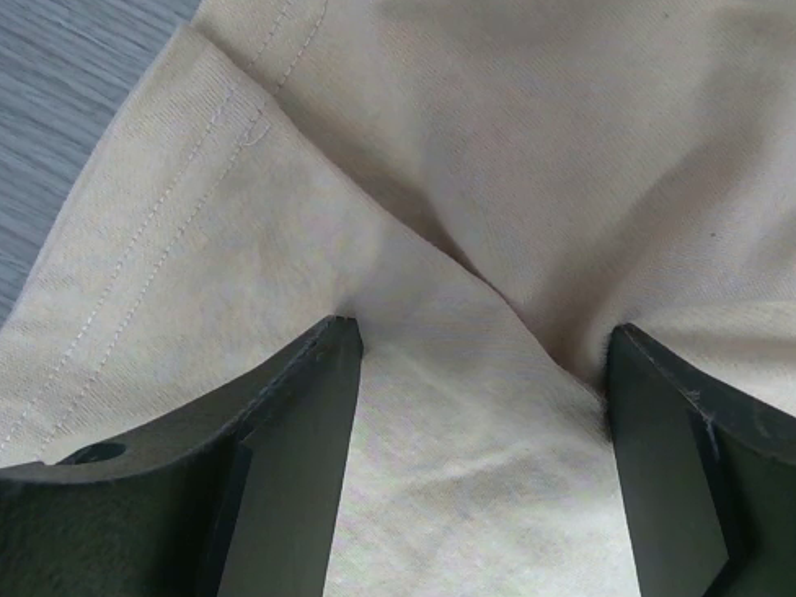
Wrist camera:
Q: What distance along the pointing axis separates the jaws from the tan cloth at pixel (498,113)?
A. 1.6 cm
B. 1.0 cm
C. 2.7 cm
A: C.
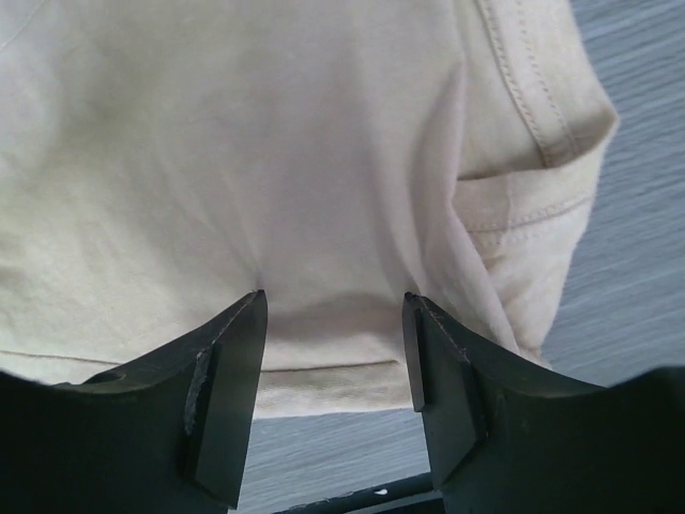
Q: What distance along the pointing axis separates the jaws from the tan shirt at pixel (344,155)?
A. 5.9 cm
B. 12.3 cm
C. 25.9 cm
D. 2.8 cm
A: D.
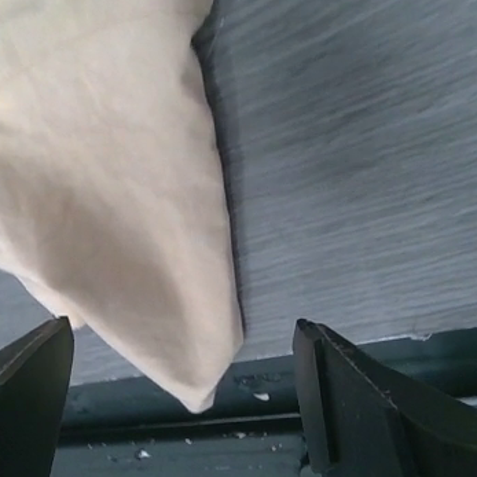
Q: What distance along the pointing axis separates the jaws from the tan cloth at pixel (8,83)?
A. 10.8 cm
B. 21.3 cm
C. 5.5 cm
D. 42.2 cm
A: A.
